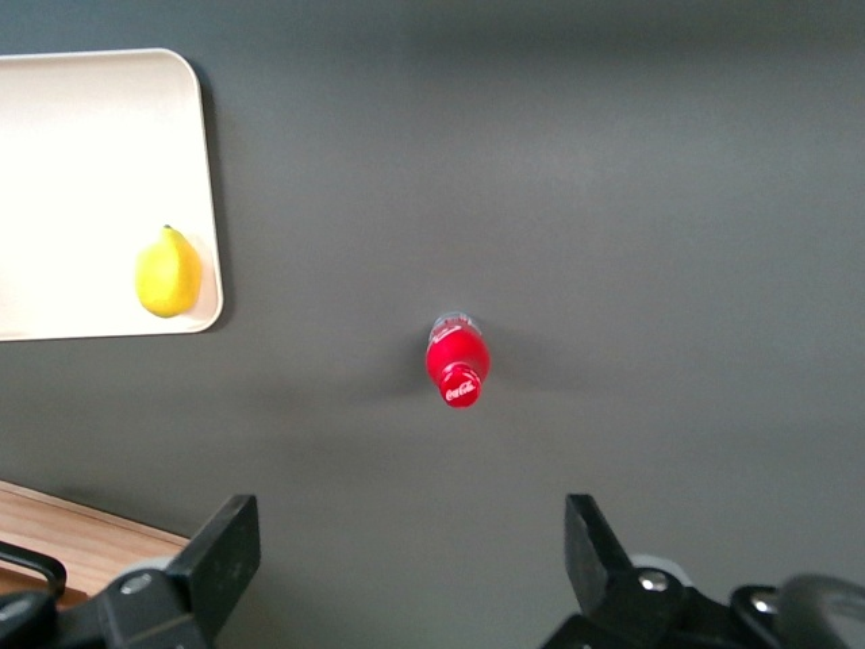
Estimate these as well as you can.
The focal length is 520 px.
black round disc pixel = Not visible
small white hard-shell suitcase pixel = No small white hard-shell suitcase visible
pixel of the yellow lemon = 168,272
